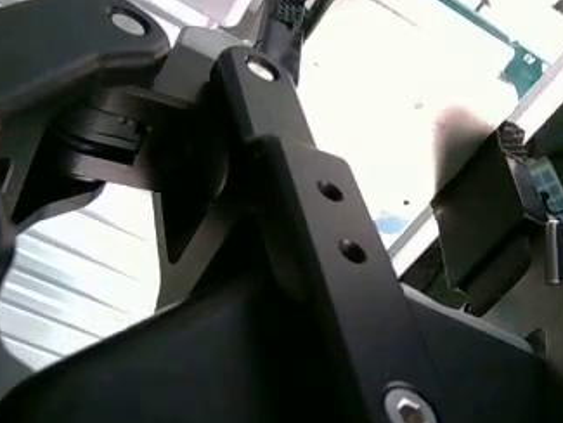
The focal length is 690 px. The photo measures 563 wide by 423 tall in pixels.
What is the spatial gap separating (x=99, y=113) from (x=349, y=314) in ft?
0.183

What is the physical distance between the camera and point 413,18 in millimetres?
142

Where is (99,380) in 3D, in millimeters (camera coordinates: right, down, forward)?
(-17, 16, 65)

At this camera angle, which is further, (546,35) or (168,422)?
(546,35)

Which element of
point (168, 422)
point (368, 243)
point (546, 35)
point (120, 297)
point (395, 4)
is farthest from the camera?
point (120, 297)

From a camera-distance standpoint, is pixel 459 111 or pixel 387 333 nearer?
pixel 387 333

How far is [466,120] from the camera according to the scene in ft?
0.509

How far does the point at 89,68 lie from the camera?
0.322 feet

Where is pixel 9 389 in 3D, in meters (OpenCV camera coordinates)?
(-0.026, 0.017, 0.067)

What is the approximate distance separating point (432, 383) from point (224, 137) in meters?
0.050

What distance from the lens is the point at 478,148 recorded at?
159mm

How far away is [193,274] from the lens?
10.6 centimetres

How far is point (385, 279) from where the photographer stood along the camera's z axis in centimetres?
8.4

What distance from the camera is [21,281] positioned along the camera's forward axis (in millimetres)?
530

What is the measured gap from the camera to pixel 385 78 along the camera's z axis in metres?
0.146

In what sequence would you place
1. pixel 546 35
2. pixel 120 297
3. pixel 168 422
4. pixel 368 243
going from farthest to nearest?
1. pixel 120 297
2. pixel 546 35
3. pixel 368 243
4. pixel 168 422

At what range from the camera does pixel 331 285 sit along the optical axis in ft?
0.254

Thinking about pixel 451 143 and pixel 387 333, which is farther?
pixel 451 143

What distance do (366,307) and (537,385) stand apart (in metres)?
0.034

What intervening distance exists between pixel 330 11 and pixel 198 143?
44 millimetres

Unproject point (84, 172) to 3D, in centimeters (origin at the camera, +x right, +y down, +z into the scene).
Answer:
(-3.2, -0.6, 11.5)

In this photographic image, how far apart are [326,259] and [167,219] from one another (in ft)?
0.134
